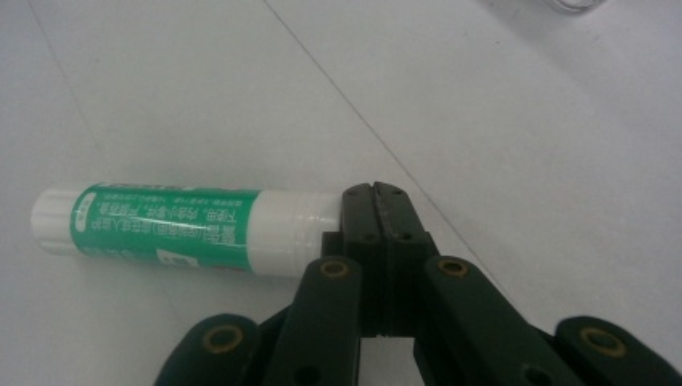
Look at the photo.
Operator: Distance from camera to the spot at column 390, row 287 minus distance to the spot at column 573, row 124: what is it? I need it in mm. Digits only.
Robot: -46
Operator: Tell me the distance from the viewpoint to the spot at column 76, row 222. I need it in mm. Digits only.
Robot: 104
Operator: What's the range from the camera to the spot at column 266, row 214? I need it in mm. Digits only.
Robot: 100
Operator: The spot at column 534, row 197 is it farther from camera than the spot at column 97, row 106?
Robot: no
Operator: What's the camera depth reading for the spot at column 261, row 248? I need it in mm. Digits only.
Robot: 99
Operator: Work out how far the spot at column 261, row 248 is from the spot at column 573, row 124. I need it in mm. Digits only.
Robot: 112
